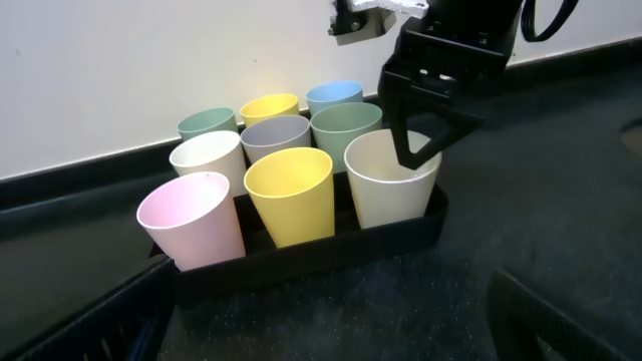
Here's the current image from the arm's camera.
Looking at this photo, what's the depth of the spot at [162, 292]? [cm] 9.0
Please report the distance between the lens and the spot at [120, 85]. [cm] 44.7
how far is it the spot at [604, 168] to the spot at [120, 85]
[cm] 59.2
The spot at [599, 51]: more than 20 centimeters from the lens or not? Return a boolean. True
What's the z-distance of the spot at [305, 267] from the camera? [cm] 27.8
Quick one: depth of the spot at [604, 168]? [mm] 334
